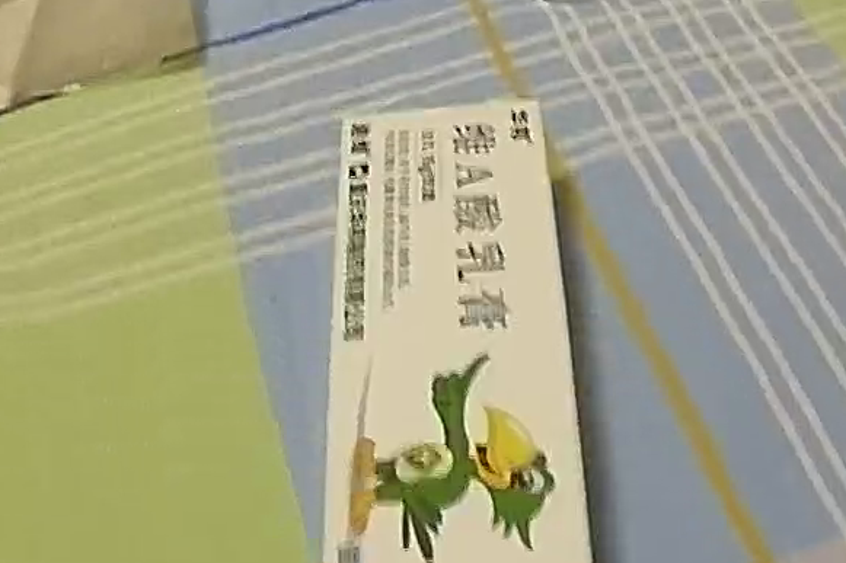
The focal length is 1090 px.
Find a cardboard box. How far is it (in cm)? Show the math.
Location: (457, 521)
Opposite edges: (326, 465), (578, 446)
Size in pixels = sqrt((578 - 326)^2 + (465 - 446)^2) = 253 px
Real size: about 3.7 cm
Depth = focal length * real size / size in pixels = 1090 * 3.7 / 253 = 15.9 cm
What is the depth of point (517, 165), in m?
0.191
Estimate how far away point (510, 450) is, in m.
0.159
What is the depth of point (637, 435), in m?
0.192
